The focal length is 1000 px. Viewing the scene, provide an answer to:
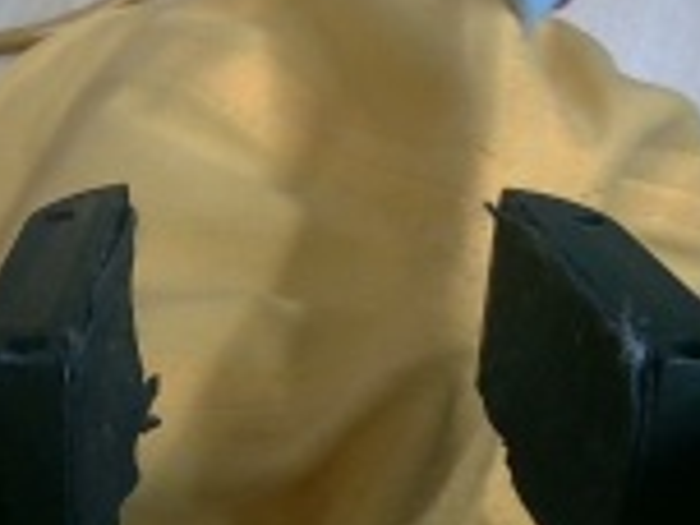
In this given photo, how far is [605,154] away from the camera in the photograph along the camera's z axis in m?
0.127

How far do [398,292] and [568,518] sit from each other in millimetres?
56

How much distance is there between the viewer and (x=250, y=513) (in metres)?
0.140

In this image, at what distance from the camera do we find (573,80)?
136 mm

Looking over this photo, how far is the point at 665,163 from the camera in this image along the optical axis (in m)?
0.158

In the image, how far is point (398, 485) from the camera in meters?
0.123

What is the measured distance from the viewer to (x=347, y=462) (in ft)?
0.438

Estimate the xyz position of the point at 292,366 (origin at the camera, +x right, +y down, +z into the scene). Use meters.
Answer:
(-0.009, 0.015, 0.143)

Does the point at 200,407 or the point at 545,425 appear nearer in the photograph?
the point at 545,425

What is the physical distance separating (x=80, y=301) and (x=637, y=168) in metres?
0.100

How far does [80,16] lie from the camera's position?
9.82 inches

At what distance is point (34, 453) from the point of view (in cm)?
7.5

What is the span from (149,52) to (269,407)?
81mm

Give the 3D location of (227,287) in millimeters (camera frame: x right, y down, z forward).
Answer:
(-19, 4, 153)

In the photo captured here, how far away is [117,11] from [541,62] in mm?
147

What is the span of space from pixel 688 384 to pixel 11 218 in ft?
0.521

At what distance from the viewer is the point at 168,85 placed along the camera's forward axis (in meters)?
0.178

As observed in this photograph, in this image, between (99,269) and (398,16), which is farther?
(398,16)

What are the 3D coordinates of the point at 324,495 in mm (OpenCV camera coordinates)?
(-4, 31, 134)

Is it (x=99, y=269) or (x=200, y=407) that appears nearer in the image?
(x=99, y=269)

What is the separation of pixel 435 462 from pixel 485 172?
3.5 centimetres
